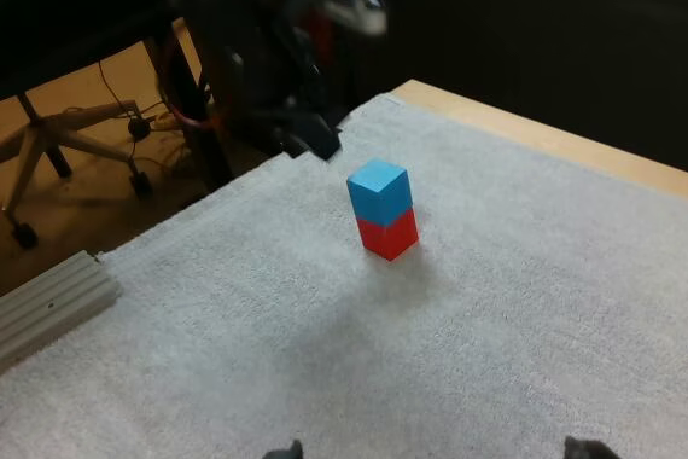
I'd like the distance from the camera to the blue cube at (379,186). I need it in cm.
62.7
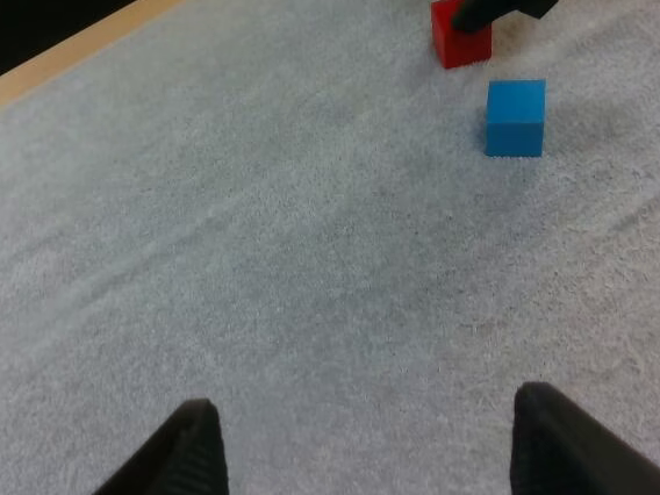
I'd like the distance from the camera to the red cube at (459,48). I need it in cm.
56.8
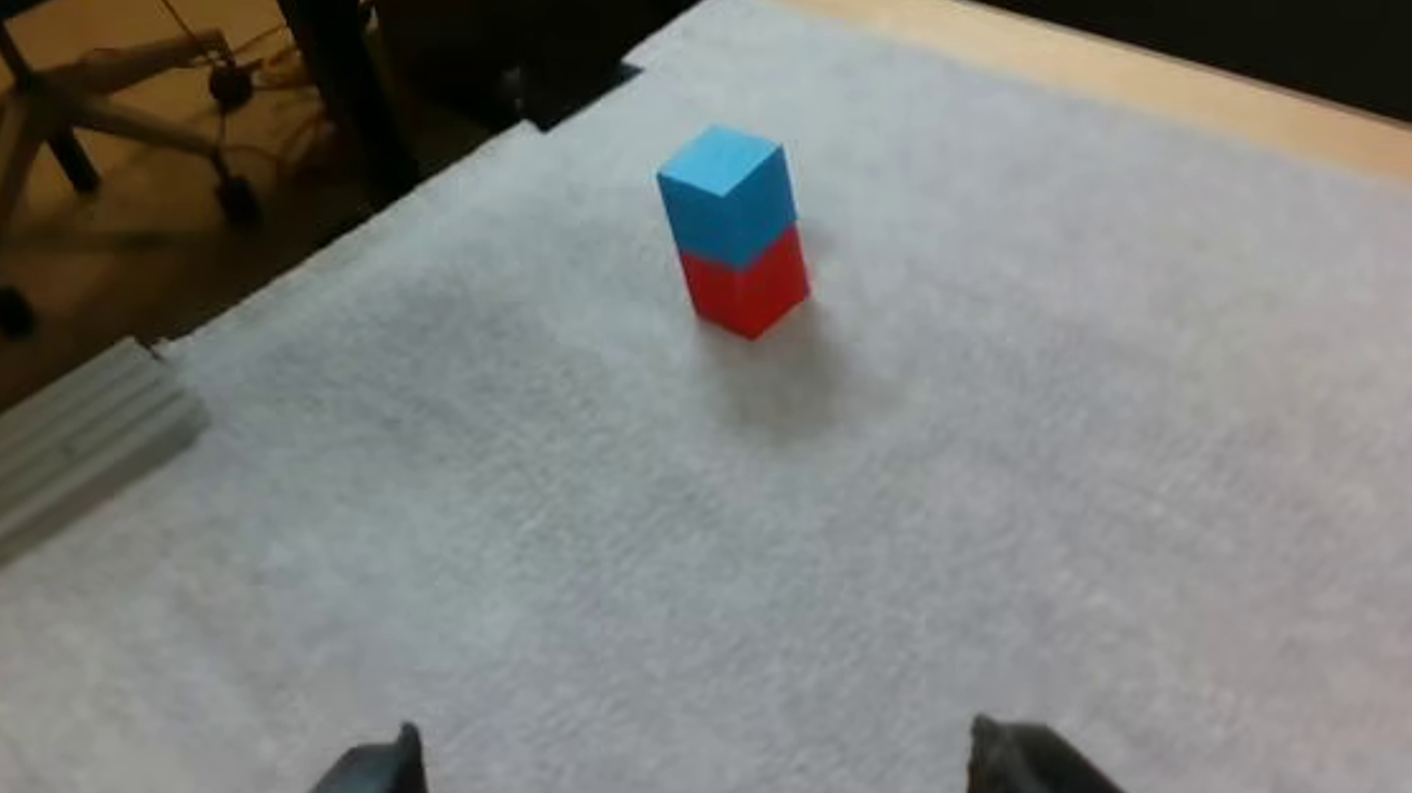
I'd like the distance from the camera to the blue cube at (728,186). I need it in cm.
62.4
